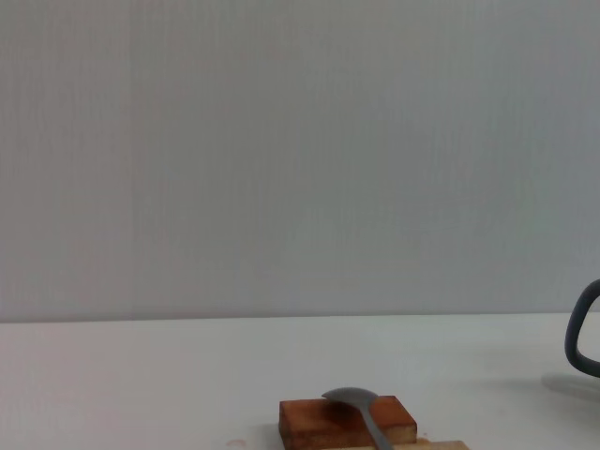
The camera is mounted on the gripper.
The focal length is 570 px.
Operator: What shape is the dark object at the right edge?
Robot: A curved loop, partly cut off
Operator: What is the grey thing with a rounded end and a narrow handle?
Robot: It looks like a grey spoon.
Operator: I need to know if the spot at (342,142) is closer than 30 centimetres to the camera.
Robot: no
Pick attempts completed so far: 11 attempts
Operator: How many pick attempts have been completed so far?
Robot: 11 attempts have been completed so far.
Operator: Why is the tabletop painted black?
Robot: The tabletop isn't black; it's white.
